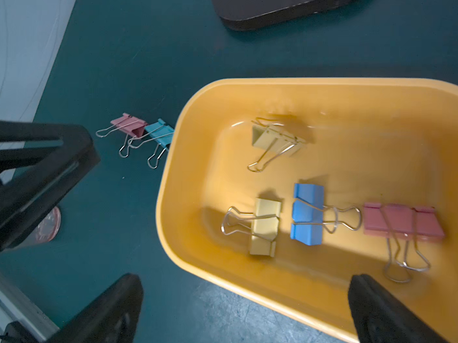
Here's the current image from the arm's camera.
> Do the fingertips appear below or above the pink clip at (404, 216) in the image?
Below
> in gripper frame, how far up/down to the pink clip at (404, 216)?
Down 3 centimeters
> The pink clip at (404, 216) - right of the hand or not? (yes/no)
Yes
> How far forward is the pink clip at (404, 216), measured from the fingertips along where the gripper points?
Approx. 8 centimeters
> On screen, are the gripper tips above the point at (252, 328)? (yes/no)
Yes
